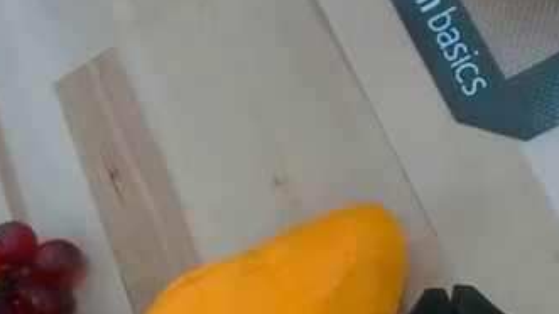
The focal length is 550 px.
sensor-to-surface at (328,299) distance: 171 millimeters.
nearest pick (the surface at (443,311), the surface at (135,167)): The surface at (443,311).
depth to the surface at (141,181): 262 millimeters.
